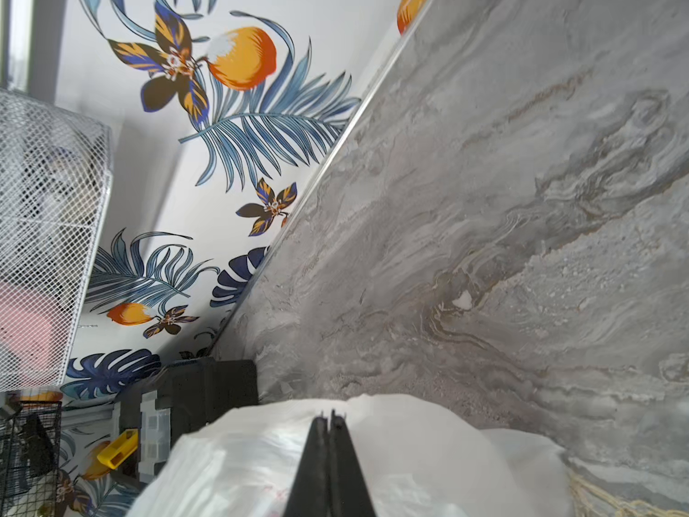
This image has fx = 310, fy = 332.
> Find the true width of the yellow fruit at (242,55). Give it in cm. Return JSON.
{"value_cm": 8.7}
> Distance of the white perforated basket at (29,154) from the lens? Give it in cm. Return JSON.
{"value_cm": 33.3}
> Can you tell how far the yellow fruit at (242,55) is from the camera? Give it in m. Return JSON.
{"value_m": 0.395}
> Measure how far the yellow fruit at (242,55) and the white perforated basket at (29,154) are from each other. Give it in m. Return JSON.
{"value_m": 0.262}
